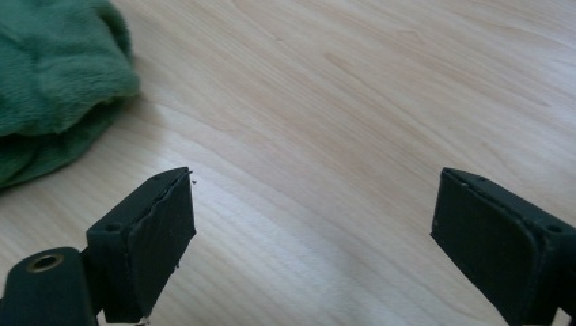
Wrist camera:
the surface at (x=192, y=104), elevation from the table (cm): 0.0
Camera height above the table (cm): 15.3
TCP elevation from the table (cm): 4.9
